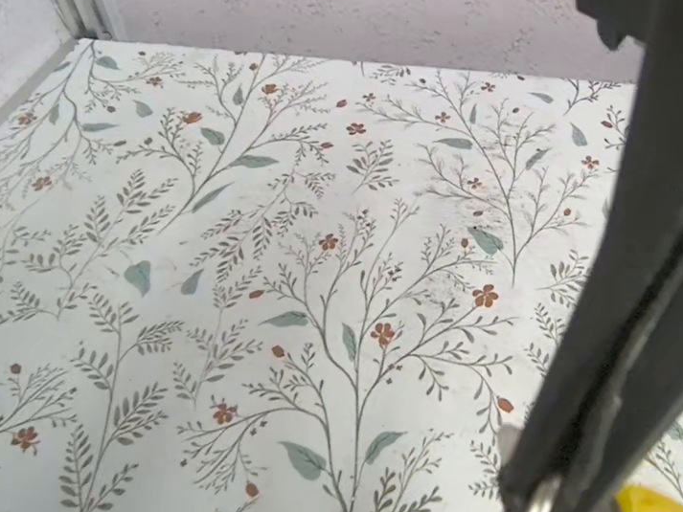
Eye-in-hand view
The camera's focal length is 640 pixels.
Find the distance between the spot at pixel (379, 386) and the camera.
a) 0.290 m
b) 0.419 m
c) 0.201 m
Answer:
b)
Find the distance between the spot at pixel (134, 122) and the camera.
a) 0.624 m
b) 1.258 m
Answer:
a)
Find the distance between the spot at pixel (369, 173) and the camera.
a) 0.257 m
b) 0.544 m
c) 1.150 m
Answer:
b)
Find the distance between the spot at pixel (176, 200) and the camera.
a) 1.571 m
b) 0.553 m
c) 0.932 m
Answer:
b)
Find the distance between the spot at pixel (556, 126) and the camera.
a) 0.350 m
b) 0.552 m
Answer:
b)
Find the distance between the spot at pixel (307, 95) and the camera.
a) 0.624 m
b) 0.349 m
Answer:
a)
